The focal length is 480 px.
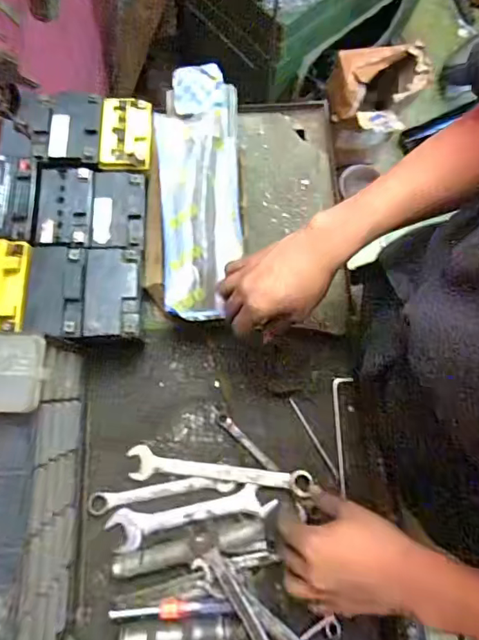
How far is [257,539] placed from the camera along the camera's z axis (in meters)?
0.647

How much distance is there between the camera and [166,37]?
1.291 metres

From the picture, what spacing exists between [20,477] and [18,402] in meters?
0.067

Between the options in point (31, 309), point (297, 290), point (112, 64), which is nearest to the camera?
point (297, 290)

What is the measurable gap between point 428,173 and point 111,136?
0.421 metres

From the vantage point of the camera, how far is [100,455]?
65.6cm

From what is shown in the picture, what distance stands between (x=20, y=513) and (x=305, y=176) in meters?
0.554

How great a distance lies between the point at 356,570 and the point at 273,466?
0.566 feet

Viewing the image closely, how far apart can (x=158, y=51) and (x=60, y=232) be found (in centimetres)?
100.6

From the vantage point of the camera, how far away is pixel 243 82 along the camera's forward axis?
1240 millimetres

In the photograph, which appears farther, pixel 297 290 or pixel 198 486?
pixel 198 486

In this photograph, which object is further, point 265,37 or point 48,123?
point 265,37

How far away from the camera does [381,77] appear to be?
1.102m

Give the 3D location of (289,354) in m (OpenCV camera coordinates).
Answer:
(0.064, 0.032, 0.688)

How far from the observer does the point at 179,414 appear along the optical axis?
26.68 inches

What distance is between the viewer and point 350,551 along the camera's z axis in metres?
0.517

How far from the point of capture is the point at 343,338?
2.230 ft

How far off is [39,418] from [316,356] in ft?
1.165

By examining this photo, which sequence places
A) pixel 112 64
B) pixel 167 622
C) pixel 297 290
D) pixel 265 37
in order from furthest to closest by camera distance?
pixel 112 64 > pixel 265 37 > pixel 167 622 > pixel 297 290

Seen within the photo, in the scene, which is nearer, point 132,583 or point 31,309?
point 31,309

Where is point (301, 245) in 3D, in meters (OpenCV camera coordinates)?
(0.063, -0.083, 0.500)

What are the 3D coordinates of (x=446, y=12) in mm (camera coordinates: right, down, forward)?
(714, -1051, 1486)

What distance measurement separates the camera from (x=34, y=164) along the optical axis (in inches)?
23.44
